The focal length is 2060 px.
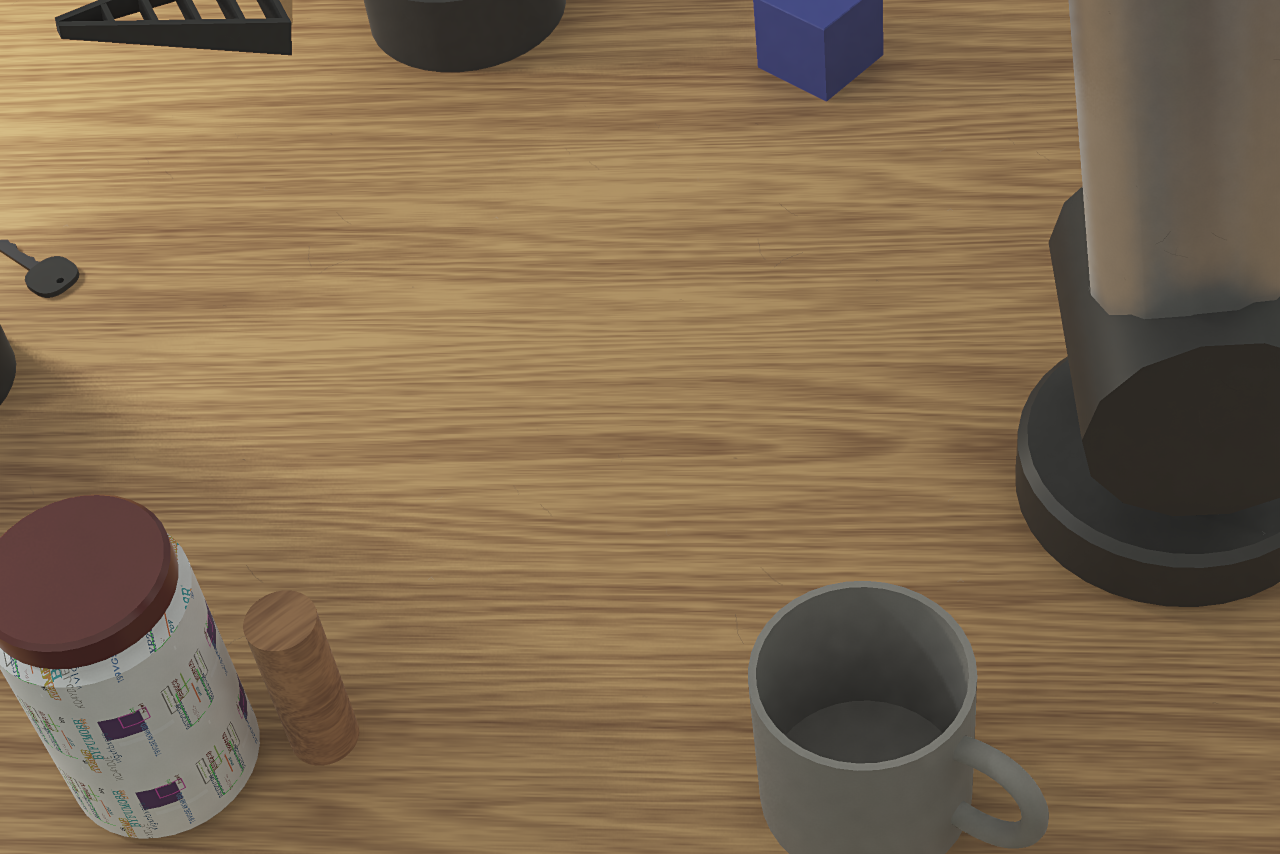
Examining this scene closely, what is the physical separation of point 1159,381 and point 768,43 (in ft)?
1.314

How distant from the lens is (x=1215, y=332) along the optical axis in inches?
29.98

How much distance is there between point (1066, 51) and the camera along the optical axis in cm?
110.7

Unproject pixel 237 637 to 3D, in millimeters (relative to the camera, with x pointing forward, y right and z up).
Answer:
(903, -176, -92)

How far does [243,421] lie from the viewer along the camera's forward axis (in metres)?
0.988

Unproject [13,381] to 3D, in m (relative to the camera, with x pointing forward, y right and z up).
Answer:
(1.021, -0.310, 0.023)

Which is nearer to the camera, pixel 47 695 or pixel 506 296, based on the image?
pixel 47 695

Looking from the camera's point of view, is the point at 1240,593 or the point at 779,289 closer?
the point at 1240,593

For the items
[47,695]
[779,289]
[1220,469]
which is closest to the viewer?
[47,695]

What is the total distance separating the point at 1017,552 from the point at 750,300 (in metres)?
0.197

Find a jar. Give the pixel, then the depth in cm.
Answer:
[122,666], 75.3 cm

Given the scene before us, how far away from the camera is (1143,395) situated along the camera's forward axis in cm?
77.8

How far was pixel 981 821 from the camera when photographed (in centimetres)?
78.0

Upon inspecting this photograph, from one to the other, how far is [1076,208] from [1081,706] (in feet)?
0.666

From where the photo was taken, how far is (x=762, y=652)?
0.776 m

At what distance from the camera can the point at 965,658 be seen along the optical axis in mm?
763

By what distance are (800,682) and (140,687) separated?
256 mm

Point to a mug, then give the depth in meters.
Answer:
(875,707), 0.842 meters

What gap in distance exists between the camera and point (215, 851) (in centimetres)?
83.3
